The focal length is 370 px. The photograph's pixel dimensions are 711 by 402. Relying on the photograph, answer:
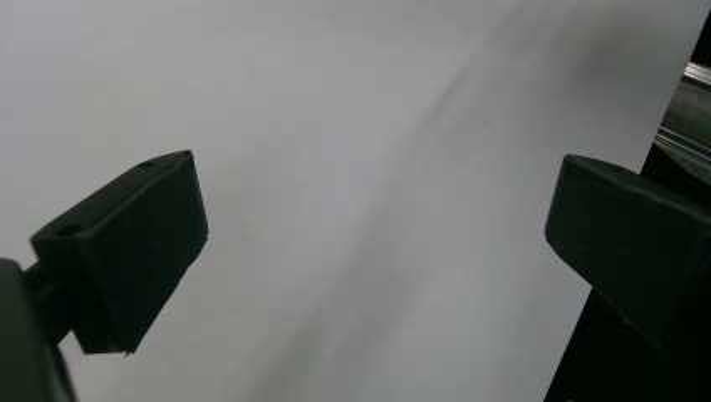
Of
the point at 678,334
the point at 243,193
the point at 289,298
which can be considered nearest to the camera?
the point at 678,334

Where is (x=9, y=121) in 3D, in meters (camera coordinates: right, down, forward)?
(-0.200, -0.046, 0.209)

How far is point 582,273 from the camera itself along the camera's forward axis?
8.4cm

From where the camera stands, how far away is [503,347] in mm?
161

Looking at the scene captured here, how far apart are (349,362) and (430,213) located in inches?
3.35

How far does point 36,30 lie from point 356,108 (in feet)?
0.754

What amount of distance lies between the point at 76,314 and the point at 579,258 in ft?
0.336

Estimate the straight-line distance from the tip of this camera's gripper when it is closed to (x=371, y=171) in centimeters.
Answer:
9.9

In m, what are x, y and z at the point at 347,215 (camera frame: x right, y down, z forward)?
(-0.004, 0.007, 0.191)

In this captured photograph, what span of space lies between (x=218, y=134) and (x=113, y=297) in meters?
0.166

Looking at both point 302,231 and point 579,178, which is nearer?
point 579,178

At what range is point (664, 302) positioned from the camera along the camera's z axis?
0.065m

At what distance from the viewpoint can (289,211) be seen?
18.9 centimetres

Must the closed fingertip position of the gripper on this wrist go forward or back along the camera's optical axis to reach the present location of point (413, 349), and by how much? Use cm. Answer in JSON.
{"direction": "forward", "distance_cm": 5.0}

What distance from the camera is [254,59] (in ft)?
0.814

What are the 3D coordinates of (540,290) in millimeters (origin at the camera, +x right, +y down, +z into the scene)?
(90, 43, 175)

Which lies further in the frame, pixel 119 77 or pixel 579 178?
pixel 119 77

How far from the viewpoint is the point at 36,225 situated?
17.7 centimetres

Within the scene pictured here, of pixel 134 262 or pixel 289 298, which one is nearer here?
pixel 134 262

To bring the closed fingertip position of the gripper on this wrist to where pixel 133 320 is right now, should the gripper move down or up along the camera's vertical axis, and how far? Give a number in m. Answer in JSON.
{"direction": "down", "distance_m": 0.027}

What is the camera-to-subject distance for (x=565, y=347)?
16.5cm

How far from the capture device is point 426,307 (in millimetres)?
168

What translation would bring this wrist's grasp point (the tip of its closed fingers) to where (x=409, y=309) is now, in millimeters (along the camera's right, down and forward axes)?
(20, 54, 59)

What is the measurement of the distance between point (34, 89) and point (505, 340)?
0.302 m

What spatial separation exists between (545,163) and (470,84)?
74 mm

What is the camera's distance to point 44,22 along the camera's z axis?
255 millimetres

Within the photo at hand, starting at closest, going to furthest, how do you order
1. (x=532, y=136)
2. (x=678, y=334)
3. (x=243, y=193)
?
1. (x=678, y=334)
2. (x=243, y=193)
3. (x=532, y=136)
